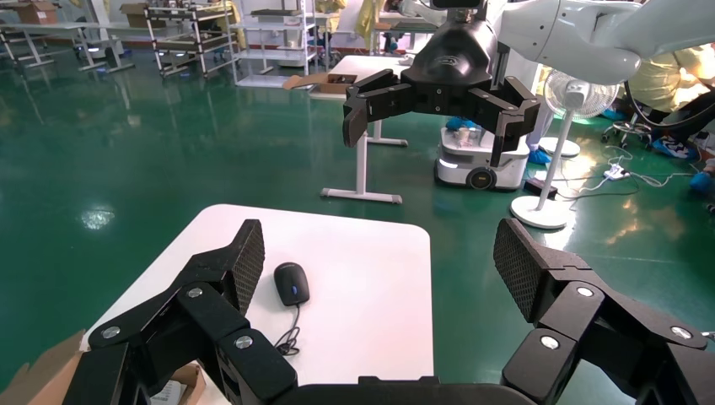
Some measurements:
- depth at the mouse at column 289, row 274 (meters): 0.632
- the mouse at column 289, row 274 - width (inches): 2.1
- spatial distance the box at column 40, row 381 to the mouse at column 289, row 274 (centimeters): 35.7
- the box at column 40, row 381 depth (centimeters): 48.4
